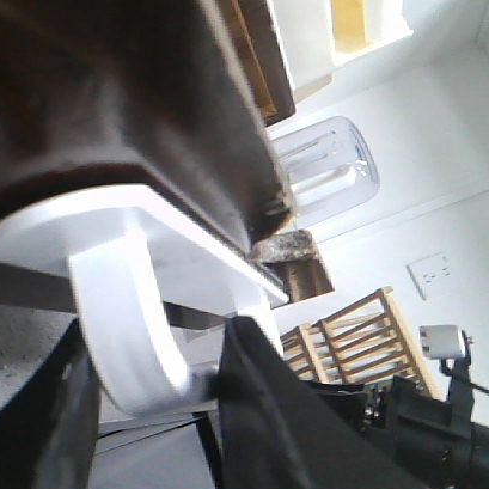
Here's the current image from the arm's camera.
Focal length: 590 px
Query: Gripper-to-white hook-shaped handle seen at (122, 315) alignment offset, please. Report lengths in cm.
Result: Shift it 0.6cm left and 2.3cm up.
